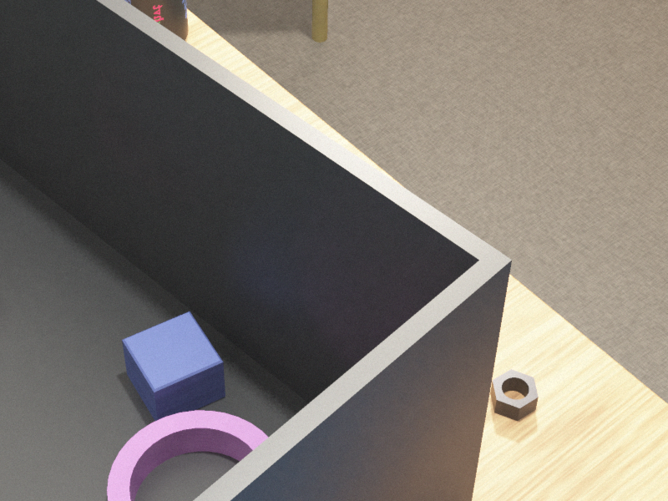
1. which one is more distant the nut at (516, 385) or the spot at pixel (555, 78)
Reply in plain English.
In terms of distance to the camera, between the nut at (516, 385) and the spot at pixel (555, 78) the larger belongs to the spot at pixel (555, 78).
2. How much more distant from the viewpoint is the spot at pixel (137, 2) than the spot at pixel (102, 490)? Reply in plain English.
Seen from the camera, the spot at pixel (137, 2) lies further off than the spot at pixel (102, 490) by about 0.206 meters.
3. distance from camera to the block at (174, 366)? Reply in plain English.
The image puts the block at (174, 366) at a depth of 0.838 meters.
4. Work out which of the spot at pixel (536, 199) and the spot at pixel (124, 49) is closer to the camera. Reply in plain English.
Between the spot at pixel (124, 49) and the spot at pixel (536, 199), the nearer to the camera turns out to be the spot at pixel (124, 49).
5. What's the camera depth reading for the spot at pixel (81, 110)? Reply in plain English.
From where the picture was taken, the spot at pixel (81, 110) is about 0.868 meters away.
